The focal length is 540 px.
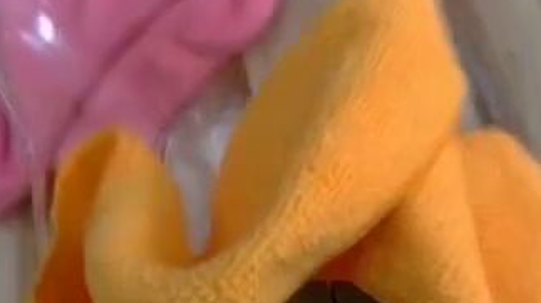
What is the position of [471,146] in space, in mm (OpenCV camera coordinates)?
(48, -1, 131)

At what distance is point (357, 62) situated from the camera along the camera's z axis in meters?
0.117

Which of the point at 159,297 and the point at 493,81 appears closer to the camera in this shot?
the point at 159,297

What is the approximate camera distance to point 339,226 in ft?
0.333

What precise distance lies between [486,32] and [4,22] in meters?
0.225

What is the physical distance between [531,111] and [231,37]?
13.2 cm

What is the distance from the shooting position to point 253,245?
0.099m

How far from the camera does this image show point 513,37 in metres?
0.236

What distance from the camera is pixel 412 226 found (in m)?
0.106

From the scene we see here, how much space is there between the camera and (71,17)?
0.268 meters

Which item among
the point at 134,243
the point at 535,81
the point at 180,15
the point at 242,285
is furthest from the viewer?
the point at 180,15

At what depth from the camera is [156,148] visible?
0.248 m

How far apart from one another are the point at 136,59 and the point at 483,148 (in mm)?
175

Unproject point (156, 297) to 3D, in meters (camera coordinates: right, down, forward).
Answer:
(-0.022, 0.028, 0.101)

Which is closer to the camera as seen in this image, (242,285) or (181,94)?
(242,285)

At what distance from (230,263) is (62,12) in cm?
21.3

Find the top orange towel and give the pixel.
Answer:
(277, 267)

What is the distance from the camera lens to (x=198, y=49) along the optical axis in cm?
25.5
